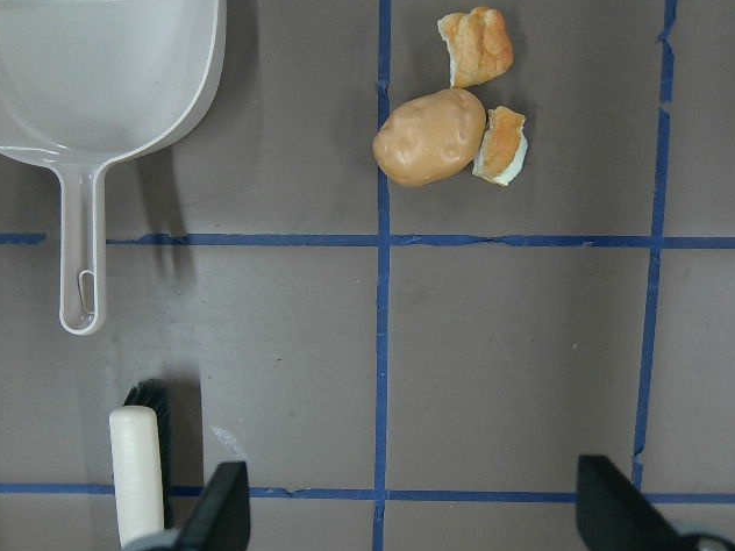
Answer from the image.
How far away from the viewer does the point at <119, 230> sit, in millimeters?
481 mm
Tell me the distance from the camera to the point at <368, 129>. Answer in millimeters.
464 mm
What's the spatial distance between the point at <558, 348> and the point at <456, 157>, in millimeters?
199 mm
So how far away from us is the point at <558, 348> in this picture, in millimeters?
486 mm
How far does the point at <178, 485> lie from the point of view of this shot, in millimeters?
511 mm
distance from the point at <368, 129> to the point at <344, 251>, in millimeters?
107 mm
Checking: how far is the point at <456, 157> from my camera right now, in millimeters?
421 mm
Tell me how far into the scene the point at <344, 251> sits, measured from the camera. Answer in millimeters.
478 mm
